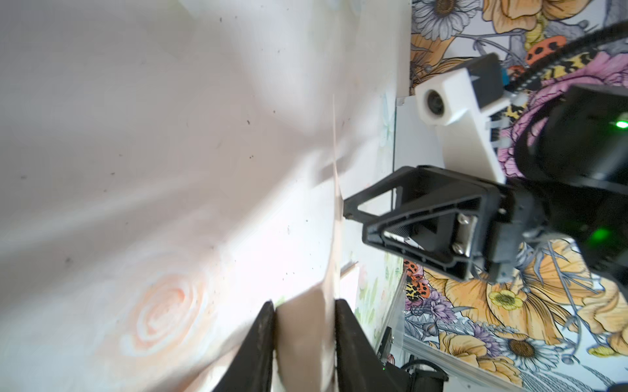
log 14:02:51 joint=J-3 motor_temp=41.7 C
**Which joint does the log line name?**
The log line names joint J-3.

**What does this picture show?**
It shows two black robotic grippers near a thin, pale item, with a white surface and a bright floral pattern around them.

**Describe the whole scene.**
Black gripper fingers at the bottom edge hold a thin, pale tan item, and a second black robotic gripper with a white camera-like part reaches in from the right. A broad white surface with a faint peach swirl fills much of the left side. Behind the second gripper is a colourful pattern of flowers and ladybugs.

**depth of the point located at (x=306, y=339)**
8.1 cm

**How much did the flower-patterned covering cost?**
The photo can't tell me what the covering cost.

